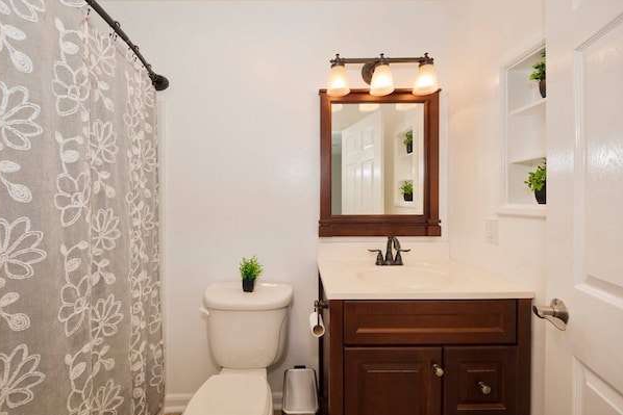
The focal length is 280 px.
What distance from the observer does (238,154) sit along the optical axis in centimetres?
157

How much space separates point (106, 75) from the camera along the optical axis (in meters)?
1.04

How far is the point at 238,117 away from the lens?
61.3 inches

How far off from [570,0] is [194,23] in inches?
63.9

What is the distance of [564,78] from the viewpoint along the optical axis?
2.28ft

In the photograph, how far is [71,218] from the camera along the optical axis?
857mm

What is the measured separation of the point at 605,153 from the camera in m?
0.58

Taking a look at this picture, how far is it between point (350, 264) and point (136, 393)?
114 cm

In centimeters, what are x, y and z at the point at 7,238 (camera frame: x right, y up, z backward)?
(-76, -8, -69)

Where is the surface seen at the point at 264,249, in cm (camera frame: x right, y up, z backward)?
(-27, -23, -159)

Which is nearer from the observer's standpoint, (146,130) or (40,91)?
(40,91)

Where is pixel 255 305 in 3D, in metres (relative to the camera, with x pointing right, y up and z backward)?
(-0.27, -0.47, -1.36)

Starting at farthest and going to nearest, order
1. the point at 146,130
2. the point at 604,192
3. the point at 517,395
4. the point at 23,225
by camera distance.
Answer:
the point at 146,130
the point at 517,395
the point at 23,225
the point at 604,192

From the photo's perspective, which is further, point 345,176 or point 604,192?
point 345,176

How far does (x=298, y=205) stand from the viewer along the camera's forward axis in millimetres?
1584

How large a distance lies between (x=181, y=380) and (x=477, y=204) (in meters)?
1.83

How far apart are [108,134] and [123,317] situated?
729mm

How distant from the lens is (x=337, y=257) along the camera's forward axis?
159 cm

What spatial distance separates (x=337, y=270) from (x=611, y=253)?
913mm

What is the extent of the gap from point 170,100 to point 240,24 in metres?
0.57

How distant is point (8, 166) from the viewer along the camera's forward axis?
2.27 ft

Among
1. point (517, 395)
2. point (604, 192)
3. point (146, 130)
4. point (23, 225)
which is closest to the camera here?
point (604, 192)

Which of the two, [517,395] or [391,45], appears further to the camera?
[391,45]
